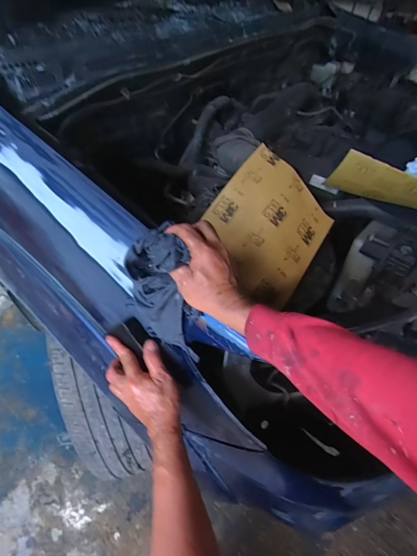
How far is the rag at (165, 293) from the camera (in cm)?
46.0
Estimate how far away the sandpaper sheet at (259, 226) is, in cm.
61.2
